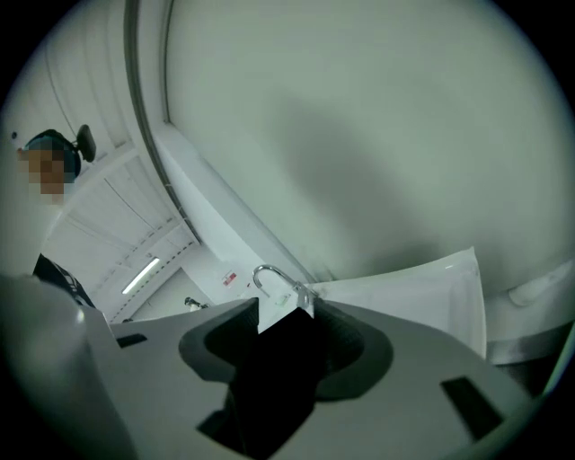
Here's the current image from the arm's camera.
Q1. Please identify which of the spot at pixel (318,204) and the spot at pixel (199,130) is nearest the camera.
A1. the spot at pixel (318,204)

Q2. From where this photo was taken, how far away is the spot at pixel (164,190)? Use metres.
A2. 1.52 m

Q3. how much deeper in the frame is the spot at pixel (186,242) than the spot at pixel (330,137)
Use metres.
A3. 3.39 m

